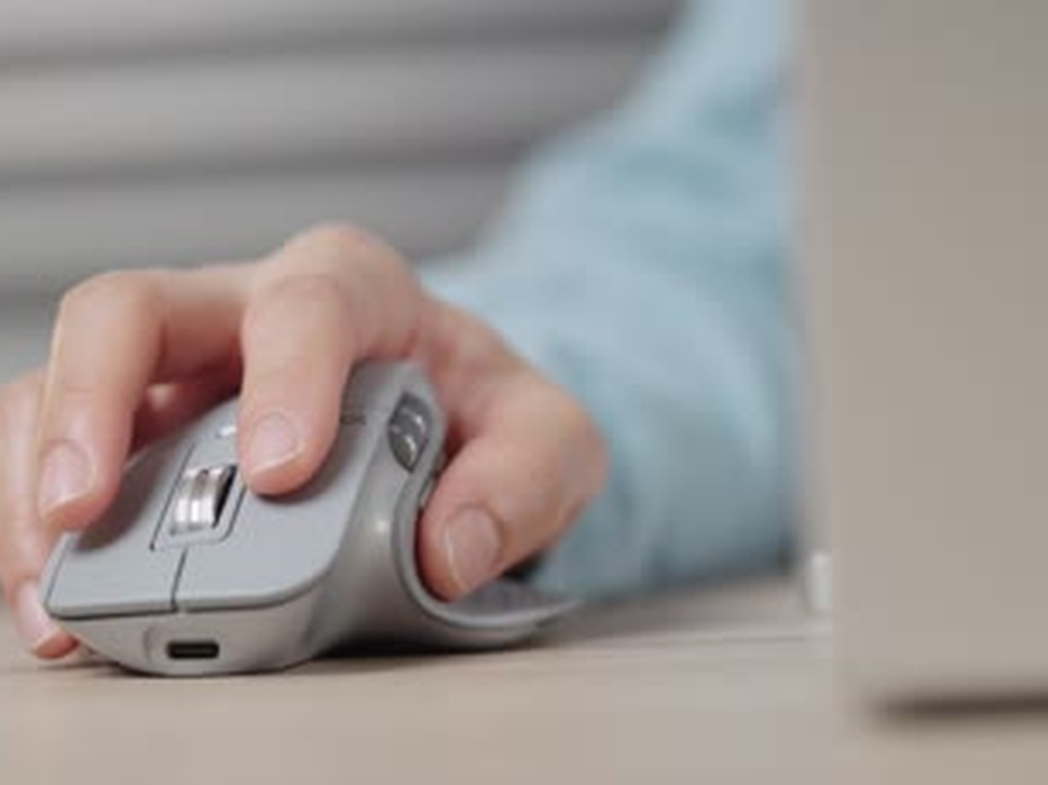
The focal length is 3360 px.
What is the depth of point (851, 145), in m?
0.454
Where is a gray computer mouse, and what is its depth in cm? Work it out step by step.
Pixel: (279, 550)
Endpoints: (46, 584), (573, 605)
Span in the image = sqrt((573 - 46)^2 + (605 - 584)^2) = 527 px
True span: about 9.0 cm
Depth = focal length * true span / span in the image = 3360 * 9.0 / 527 = 57.4 cm
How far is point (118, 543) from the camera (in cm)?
57.8
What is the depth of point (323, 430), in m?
0.570
